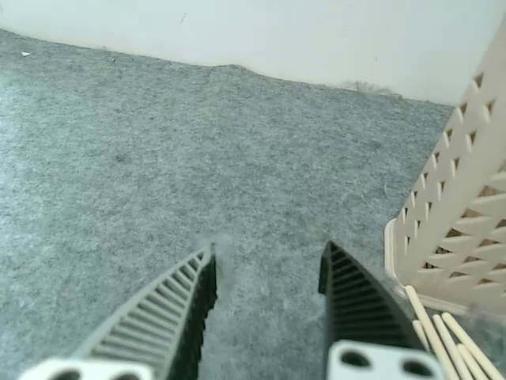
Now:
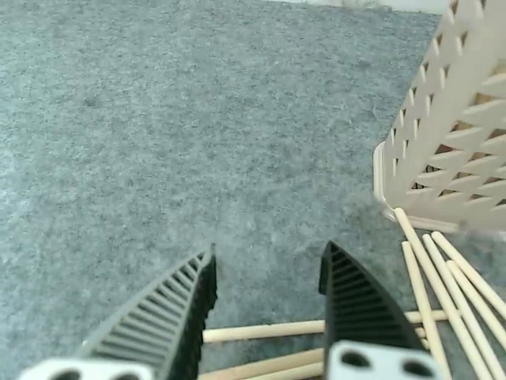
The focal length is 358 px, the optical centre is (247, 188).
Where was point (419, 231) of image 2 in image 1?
[430, 311]
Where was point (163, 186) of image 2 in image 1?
[181, 243]
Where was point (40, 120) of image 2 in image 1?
[72, 171]
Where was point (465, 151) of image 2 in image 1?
[474, 237]
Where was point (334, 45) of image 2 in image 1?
[348, 125]
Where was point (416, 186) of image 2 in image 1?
[426, 266]
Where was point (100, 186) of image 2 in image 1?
[122, 238]
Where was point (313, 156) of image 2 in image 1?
[326, 227]
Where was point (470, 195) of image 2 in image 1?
[479, 280]
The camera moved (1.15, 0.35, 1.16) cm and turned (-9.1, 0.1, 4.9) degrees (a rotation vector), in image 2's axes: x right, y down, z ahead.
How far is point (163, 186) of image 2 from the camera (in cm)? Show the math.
Same point in image 1: (181, 243)
Lens distortion: small
With the camera's turn undone = (181, 243) rotated by (9.1, -0.1, -4.9) degrees = (184, 191)
Shift in x = 184 - 163 = 21 px
Pixels from centre = 184 - 247 = -63 px
Depth = (focal length * move right - pixels from centre * move ahead) / shift = (358 * 1.15 - (-63) * 1.16) / 21 = (411.7 - (-73.08)) / 21 = 484.78 / 21 = 23.1 cm
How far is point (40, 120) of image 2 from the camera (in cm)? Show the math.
Same point in image 1: (72, 171)
Lens distortion: small
With the camera's turn undone = (72, 171) rotated by (9.1, -0.1, -4.9) degrees = (65, 129)
Shift in x = 65 - 40 = 25 px
Pixels from centre = 65 - 247 = -182 px
Depth = (focal length * move right - pixels from centre * move ahead) / shift = (358 * 1.15 - (-182) * 1.16) / 25 = (411.7 - (-211.12)) / 25 = 622.82 / 25 = 24.9 cm
